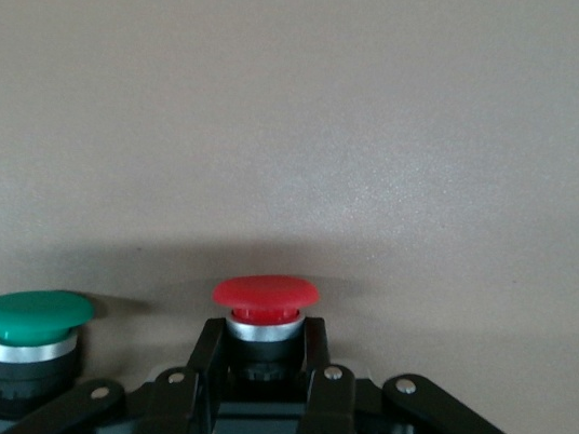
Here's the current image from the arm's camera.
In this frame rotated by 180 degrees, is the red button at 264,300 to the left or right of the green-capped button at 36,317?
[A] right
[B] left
[B]
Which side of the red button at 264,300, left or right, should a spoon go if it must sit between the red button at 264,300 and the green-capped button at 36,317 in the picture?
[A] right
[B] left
[B]
